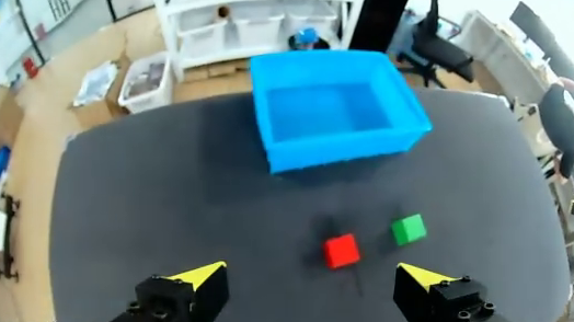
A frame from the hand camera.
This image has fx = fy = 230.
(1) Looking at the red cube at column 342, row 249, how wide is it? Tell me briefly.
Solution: Around 3.8 centimeters, I'd say.
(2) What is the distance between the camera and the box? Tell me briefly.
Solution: I'd say 28.8 centimeters.
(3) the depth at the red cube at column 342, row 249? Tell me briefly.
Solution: 24.5 centimeters, roughly.
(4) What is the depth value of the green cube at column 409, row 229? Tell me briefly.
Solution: Close to 26.7 centimeters.
